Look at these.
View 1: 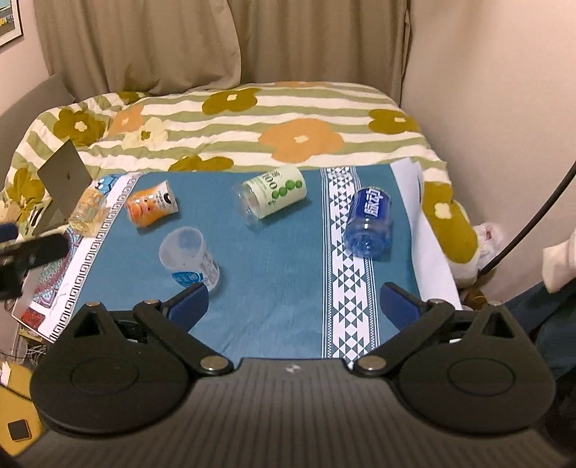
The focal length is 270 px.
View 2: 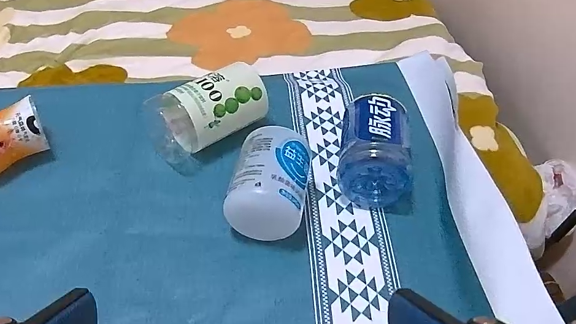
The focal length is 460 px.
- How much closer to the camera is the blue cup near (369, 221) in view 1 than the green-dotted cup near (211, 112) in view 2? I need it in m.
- 0.056 metres
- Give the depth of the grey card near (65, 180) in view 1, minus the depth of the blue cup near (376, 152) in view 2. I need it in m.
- 0.315 metres
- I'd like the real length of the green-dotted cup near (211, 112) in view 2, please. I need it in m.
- approx. 0.115 metres
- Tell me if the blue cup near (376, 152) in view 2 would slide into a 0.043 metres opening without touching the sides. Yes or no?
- no
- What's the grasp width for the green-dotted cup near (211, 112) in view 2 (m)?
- approx. 0.058 metres
